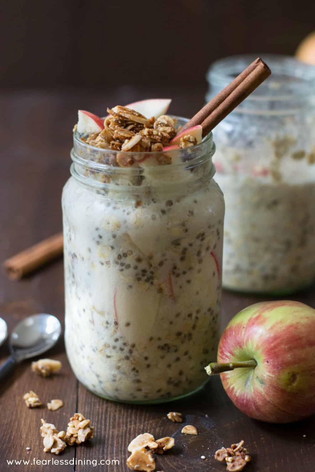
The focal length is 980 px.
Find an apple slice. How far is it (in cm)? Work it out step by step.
Position in the image: (151, 106)
Edges: (127, 107), (169, 106)
Size in pixels = √((169 - 127)² + (107 - 106)²) = 42 px
Real size ≈ 2.2 cm
Distance = focal length · real size / size in pixels = 980 · 2.2 / 42 = 51.3 cm
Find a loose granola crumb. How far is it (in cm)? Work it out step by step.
Position in the image: (52, 438)
Edges: (42, 419), (59, 453)
Size in pixels = √((59 - 42)² + (453 - 419)²) = 38 px
Real size ≈ 1.8 cm
Distance = focal length · real size / size in pixels = 980 · 1.8 / 38 = 46.4 cm
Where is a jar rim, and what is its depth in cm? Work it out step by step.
Position in the image: (101, 166)
Edges: (72, 156), (215, 149)
Size in pixels = √((215 - 72)² + (156 - 149)²) = 143 px
Real size ≈ 6.9 cm
Distance = focal length · real size / size in pixels = 980 · 6.9 / 143 = 47.3 cm
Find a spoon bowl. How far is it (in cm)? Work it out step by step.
Position in the image: (34, 336)
Edges: (11, 351), (58, 320)
Size in pixels = √((58 - 11)² + (351 - 320)²) = 56 px
Real size ≈ 3.3 cm
Distance = focal length · real size / size in pixels = 980 · 3.3 / 56 = 57.8 cm
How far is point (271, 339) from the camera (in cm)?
46.6
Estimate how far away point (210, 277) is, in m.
0.498
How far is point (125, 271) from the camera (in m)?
0.475
